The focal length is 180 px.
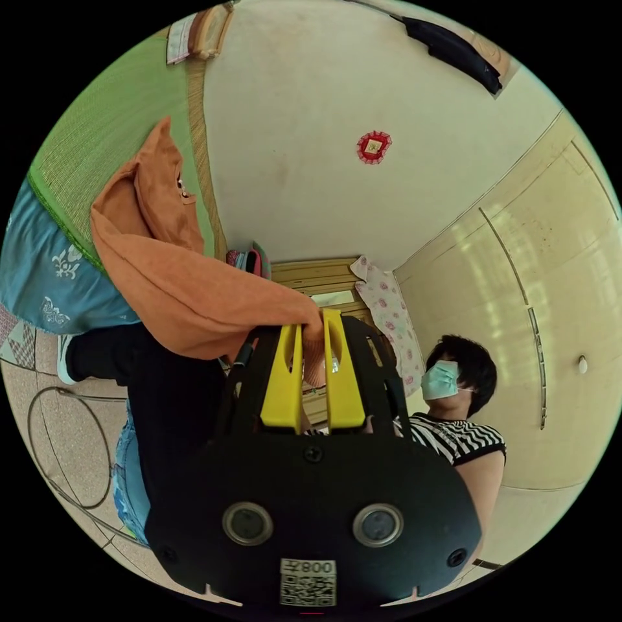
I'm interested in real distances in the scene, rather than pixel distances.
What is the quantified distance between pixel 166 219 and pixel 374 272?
260.9cm

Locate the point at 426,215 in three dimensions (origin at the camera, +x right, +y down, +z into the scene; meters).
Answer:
(1.507, -1.351, 1.943)

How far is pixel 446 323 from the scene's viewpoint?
8.164 ft

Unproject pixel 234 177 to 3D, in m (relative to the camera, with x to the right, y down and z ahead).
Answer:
(-0.620, -1.083, 1.100)

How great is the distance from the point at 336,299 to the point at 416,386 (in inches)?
64.10

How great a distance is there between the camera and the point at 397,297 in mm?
2585

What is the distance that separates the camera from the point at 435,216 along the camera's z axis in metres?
1.984

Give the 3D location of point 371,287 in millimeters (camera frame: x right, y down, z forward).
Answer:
(823, -412, 2482)

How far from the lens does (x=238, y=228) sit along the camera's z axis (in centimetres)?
163.2

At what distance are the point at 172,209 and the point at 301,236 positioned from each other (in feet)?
5.680

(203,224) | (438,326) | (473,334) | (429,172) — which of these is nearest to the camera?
(203,224)

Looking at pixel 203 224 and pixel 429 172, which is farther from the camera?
pixel 429 172

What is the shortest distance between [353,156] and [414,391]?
2.729 m

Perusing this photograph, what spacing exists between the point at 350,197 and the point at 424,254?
1963 millimetres

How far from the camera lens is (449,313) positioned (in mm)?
2424

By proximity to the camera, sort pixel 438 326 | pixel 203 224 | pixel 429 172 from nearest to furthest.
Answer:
pixel 203 224 → pixel 429 172 → pixel 438 326

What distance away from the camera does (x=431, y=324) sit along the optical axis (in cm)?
274.4

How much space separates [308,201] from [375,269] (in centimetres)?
151.4

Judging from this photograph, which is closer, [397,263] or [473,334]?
[473,334]

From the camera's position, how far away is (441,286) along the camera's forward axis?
2514mm

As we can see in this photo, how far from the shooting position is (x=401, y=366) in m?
2.114

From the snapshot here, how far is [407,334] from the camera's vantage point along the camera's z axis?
7.540 feet
